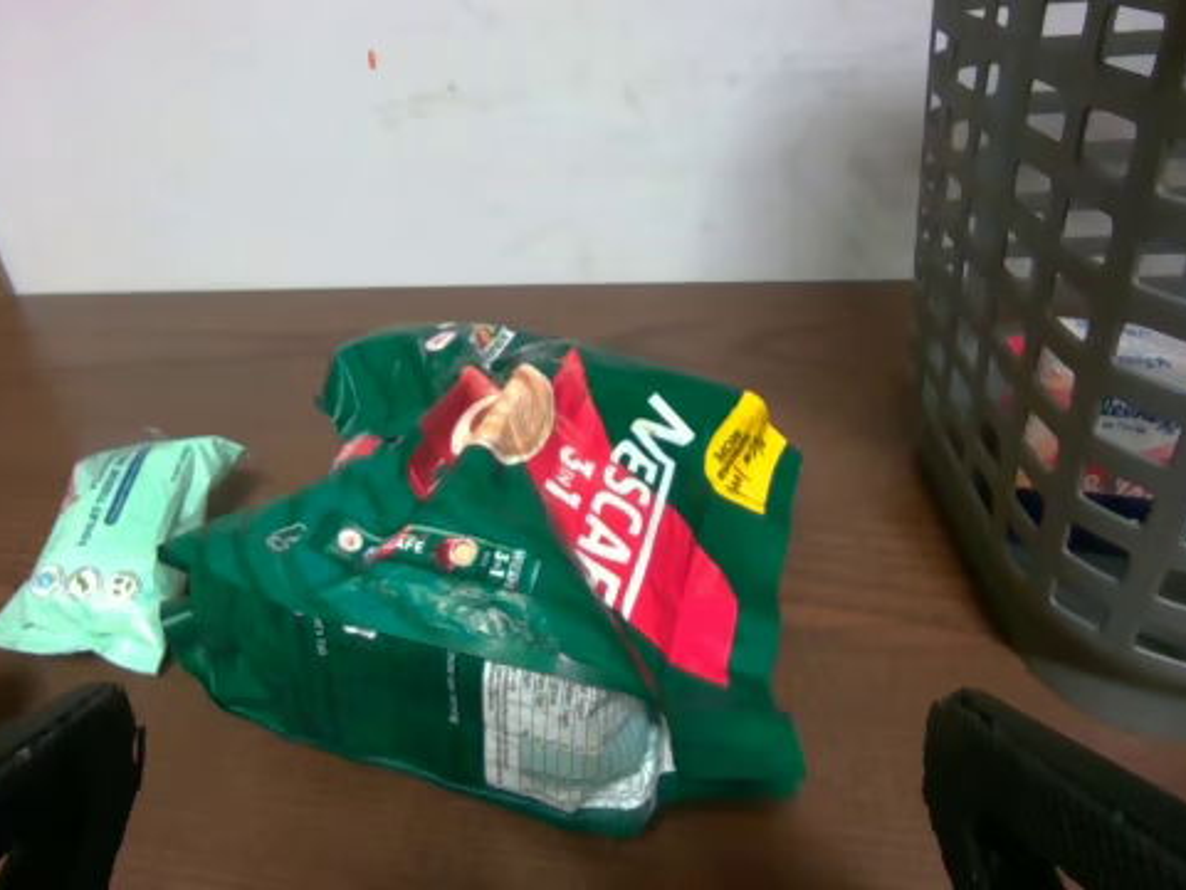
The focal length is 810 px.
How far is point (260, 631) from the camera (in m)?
0.258
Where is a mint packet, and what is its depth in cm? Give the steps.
Pixel: (95, 592)
Edge pixels: (67, 653), (149, 444)
Size in pixels = sqrt((149 - 67)^2 + (653 - 444)^2) = 225 px
Real size: about 9.8 cm
Depth = focal length * real size / size in pixels = 810 * 9.8 / 225 = 35.3 cm
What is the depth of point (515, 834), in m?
0.258
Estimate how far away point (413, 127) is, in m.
0.570
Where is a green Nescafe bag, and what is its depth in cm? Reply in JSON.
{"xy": [485, 616], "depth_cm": 23.3}
